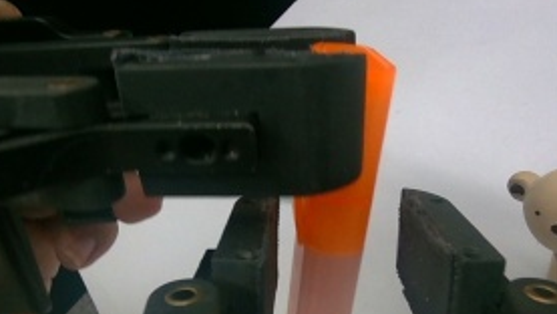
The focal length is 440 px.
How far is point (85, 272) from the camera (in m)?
0.403
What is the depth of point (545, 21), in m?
0.298
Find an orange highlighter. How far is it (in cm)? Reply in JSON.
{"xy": [332, 214], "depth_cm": 9.6}
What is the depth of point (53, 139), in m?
0.050
